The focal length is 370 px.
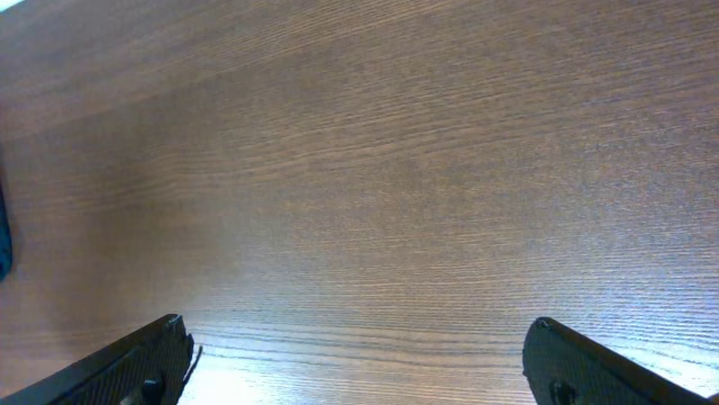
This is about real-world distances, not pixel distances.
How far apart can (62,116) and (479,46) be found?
453 millimetres

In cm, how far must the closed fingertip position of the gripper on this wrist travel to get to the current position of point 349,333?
23.3

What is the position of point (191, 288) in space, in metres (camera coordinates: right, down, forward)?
(-0.168, 0.089, 0.369)

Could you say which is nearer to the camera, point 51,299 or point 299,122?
point 299,122

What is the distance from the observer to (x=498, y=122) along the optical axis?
0.26 m

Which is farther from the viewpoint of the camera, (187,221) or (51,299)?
(51,299)

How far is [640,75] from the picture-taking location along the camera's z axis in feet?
0.76

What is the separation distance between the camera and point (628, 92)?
0.23 m

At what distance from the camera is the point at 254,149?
33.2 centimetres

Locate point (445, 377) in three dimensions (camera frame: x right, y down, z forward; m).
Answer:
(0.071, 0.140, 0.289)

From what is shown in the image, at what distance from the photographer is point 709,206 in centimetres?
22.4

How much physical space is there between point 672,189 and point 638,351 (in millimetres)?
110

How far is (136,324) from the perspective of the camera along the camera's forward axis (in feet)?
1.31

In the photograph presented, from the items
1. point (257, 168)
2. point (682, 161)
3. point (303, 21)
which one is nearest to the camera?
point (682, 161)

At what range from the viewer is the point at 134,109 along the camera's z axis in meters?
0.38

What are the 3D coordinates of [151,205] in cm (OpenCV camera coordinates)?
(-21.5, 0.4, 37.9)

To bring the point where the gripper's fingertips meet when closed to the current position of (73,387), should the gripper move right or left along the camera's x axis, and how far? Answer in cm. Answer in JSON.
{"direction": "left", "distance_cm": 4.5}

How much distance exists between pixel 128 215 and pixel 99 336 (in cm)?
15.7

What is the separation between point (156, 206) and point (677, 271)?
0.44 metres

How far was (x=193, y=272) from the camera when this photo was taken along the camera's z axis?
14.45 inches

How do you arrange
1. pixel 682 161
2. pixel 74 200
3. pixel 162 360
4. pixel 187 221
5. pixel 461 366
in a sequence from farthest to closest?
pixel 74 200 > pixel 187 221 > pixel 461 366 > pixel 682 161 > pixel 162 360

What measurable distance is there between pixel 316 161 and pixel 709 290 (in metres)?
0.28

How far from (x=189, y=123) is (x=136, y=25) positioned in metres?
0.12

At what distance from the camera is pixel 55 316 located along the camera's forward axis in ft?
1.46

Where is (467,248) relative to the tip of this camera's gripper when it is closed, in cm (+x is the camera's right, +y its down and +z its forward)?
(8.5, 0.0, 18.1)

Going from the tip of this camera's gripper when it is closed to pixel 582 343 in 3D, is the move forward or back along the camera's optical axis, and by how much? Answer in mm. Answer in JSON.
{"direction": "back", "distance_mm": 20}

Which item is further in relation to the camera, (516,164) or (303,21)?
(303,21)
